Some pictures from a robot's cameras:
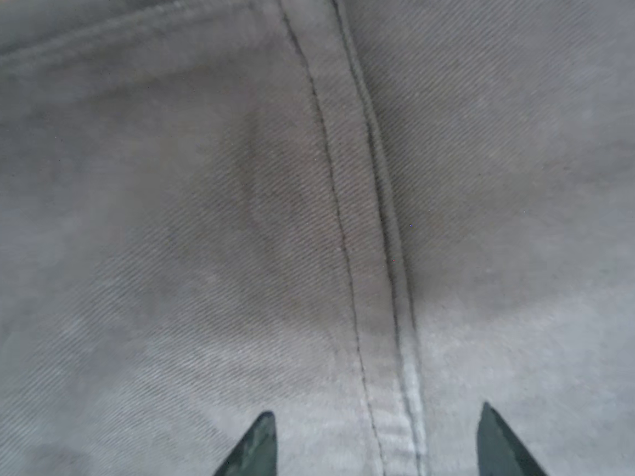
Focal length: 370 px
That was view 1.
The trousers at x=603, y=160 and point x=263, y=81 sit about 11.1 centimeters from each other.
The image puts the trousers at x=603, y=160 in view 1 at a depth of 10.1 centimeters.
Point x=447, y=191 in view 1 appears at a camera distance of 11.8 centimeters.
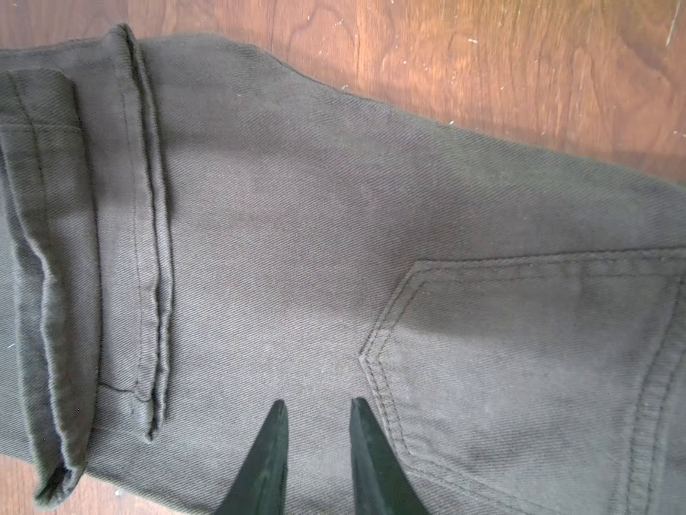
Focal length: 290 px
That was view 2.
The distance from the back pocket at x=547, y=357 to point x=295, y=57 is 20.2 centimeters.
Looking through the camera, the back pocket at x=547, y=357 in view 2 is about 15.3 centimeters away.
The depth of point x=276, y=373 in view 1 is 14.5 centimeters.
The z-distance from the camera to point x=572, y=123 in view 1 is 10.1 centimeters.
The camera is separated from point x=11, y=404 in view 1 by 15.1 centimeters.
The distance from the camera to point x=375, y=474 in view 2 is 6.8 centimeters.
